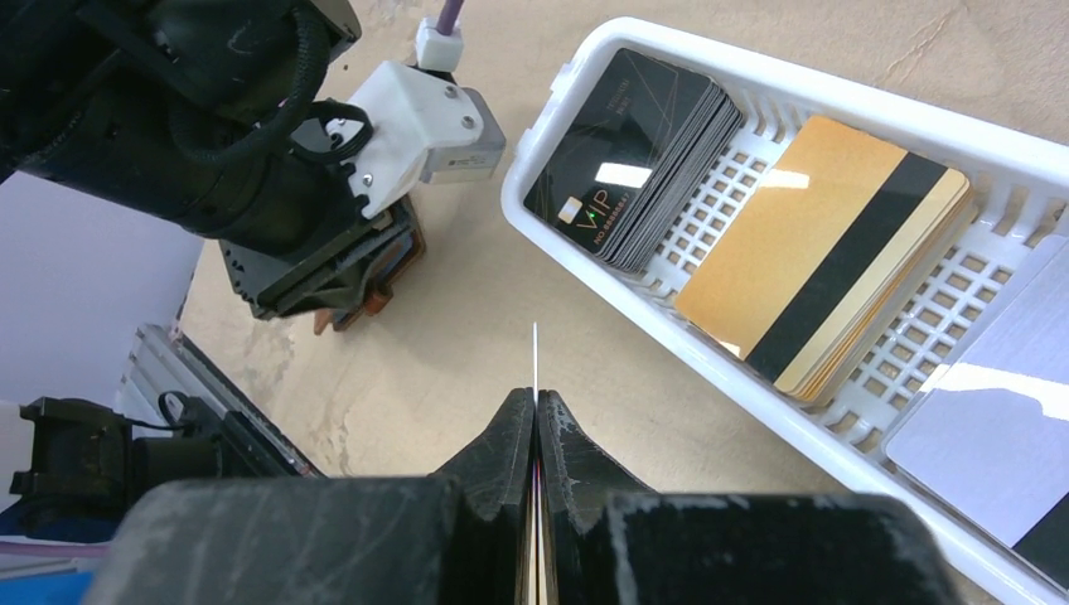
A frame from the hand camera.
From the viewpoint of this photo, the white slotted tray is 15.0 cm away.
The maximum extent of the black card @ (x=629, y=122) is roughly 8.4 cm.
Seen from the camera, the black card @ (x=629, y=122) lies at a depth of 23.8 cm.
